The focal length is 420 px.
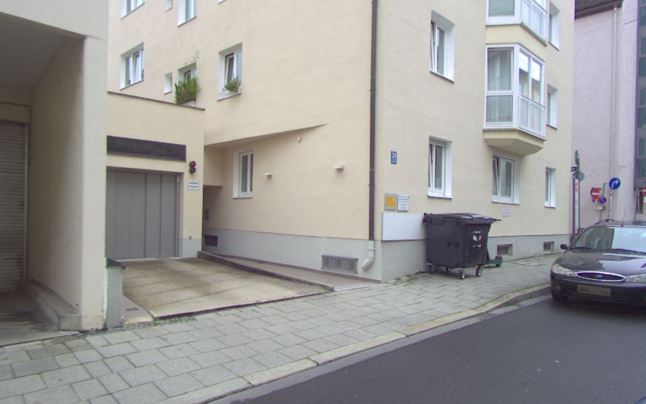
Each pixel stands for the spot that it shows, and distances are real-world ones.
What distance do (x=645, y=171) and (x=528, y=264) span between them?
18852 millimetres

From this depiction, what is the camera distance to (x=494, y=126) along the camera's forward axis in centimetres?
1235

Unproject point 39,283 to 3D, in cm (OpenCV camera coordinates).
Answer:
(-466, 129, 654)

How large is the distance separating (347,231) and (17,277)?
269 inches

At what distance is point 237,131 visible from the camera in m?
11.7

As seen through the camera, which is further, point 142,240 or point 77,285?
point 142,240

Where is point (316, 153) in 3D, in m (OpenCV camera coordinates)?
(-0.17, -1.08, 10.00)

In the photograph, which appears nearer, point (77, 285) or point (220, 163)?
point (77, 285)

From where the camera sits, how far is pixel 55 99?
6.08 m

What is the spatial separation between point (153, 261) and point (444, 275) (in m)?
6.64

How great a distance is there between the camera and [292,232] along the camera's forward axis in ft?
34.7

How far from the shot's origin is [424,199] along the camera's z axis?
986 cm

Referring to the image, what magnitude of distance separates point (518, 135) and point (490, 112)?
99 cm

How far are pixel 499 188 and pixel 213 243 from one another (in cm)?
911

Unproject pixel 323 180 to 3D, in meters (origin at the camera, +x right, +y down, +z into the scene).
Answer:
(0.00, -0.47, 9.84)

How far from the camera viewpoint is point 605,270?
7.26m

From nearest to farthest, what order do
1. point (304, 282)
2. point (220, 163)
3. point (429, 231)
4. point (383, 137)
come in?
1. point (304, 282)
2. point (383, 137)
3. point (429, 231)
4. point (220, 163)

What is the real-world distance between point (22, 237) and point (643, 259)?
1122cm

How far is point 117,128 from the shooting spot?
382 inches

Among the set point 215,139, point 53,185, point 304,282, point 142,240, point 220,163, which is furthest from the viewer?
point 220,163

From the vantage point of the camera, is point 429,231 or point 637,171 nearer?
point 429,231

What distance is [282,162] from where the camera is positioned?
11.0 m

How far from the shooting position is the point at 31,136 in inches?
314
